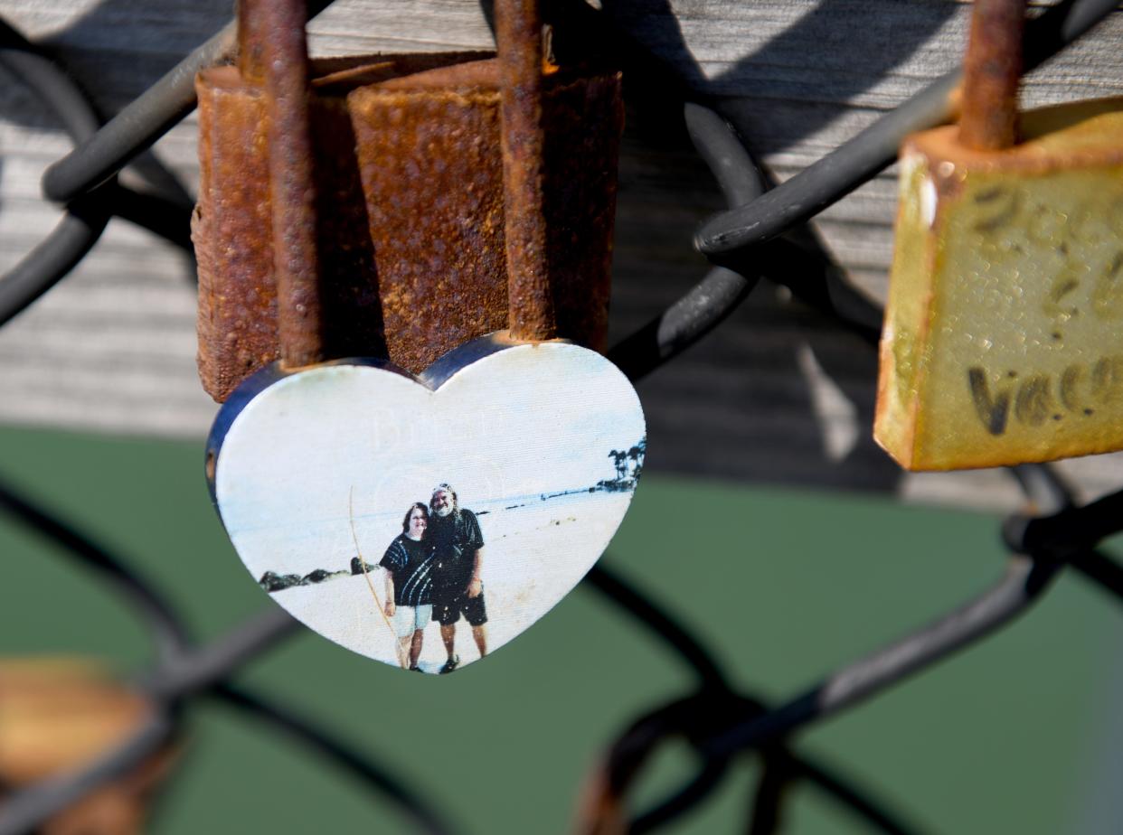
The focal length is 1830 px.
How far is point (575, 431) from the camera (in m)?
0.174
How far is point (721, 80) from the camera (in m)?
0.188
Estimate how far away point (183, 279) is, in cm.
22.6
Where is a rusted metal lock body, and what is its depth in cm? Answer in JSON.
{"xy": [401, 211], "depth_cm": 17.2}
